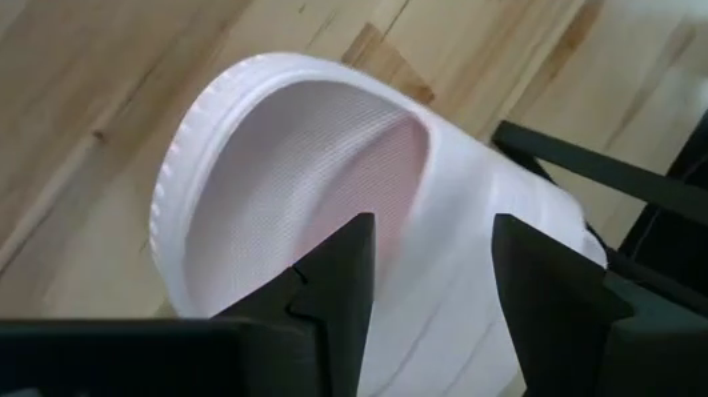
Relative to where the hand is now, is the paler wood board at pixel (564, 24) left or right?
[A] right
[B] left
[A] right
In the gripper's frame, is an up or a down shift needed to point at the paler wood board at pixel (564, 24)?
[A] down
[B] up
[B] up
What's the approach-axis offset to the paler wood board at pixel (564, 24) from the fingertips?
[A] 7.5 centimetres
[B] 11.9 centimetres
[B] 11.9 centimetres
